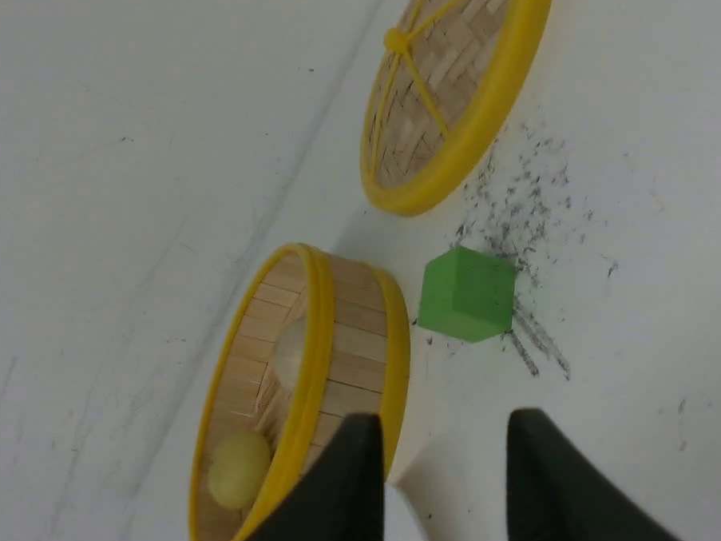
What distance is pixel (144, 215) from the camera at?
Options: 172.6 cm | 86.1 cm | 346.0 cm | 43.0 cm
86.1 cm

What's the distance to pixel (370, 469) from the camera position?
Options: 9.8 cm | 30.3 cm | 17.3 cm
9.8 cm

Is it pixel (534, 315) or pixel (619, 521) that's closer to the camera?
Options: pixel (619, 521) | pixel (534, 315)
pixel (619, 521)

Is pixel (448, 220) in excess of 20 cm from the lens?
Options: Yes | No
Yes

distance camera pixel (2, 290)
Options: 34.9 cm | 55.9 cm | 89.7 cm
89.7 cm

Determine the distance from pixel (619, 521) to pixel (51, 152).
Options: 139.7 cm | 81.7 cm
81.7 cm

